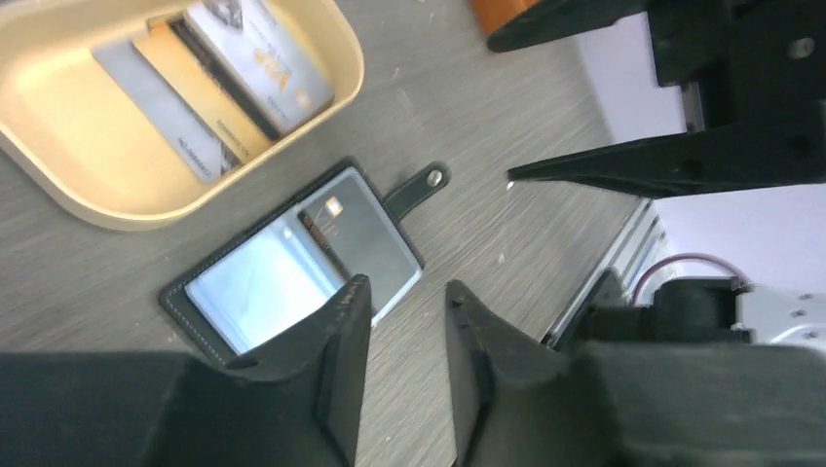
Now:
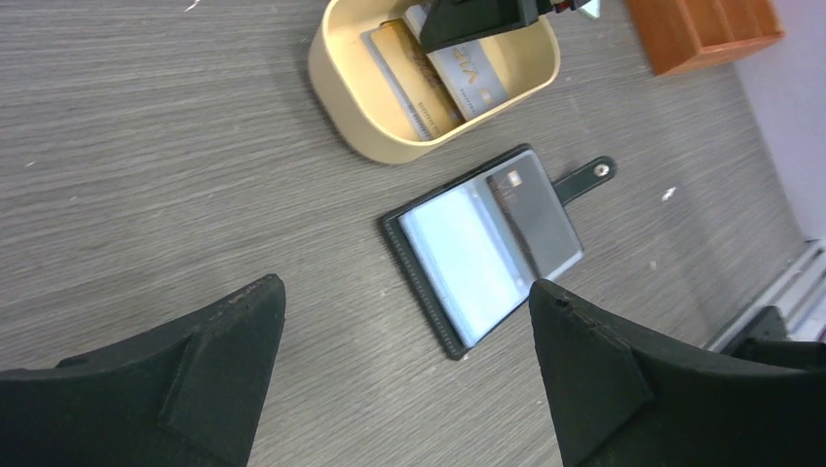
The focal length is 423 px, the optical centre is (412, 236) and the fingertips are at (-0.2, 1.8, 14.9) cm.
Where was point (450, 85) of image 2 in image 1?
[254, 94]
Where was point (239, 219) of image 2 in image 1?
out of view
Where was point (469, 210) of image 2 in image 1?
[281, 253]
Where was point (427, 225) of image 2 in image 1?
[223, 288]
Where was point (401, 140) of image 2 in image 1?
[134, 217]
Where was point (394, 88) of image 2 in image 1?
[171, 110]
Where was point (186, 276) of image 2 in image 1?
out of view
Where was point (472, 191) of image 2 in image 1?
[283, 230]
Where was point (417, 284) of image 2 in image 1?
[220, 361]
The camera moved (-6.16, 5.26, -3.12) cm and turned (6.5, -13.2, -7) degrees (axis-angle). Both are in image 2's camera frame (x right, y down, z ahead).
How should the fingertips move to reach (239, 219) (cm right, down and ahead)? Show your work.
Same point in image 1: out of view, so can't triangulate
Depth ≈ 22.7 cm
Right of the camera = (x - centre x) * depth / focal length = (239 - 412) * 22.7 / 423 = -9.3 cm
Down from the camera = (y - centre y) * depth / focal length = (219 - 236) * 22.7 / 423 = -0.9 cm
Offset = (right, down, depth) - fingertips = (-9.3, -0.9, 22.7) - (-0.2, 1.8, 14.9) = (-9.1, -2.7, 7.8) cm
If I closed now, would that point be between the fingertips? no
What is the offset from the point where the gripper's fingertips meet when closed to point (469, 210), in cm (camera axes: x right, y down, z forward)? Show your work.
Same point in image 1: (281, 253)
Lens distortion: small
Without the rotation = (281, 253) rotated by (-6.5, 13.2, 7) degrees = (378, 290)
Disparity in x = 378 - 469 = -91 px
Pixels from centre = 378 - 412 = -34 px
Depth = (focal length * move right - pixels from centre * move ahead) / disparity = (423 * (-6.16) - (-34) * (-3.12)) / (-91) = (-2605.68 - 106.08) / (-91) = -2711.76 / (-91) = 29.8 cm
Right of the camera = (x - centre x) * depth / focal length = (469 - 412) * 29.8 / 423 = 4.0 cm
Down from the camera = (y - centre y) * depth / focal length = (210 - 236) * 29.8 / 423 = -1.8 cm
Offset = (right, down, depth) - fingertips = (4.0, -1.8, 29.8) - (-0.2, 1.8, 14.9) = (4.2, -3.6, 14.9) cm
If I closed now, would that point be between the fingertips? no
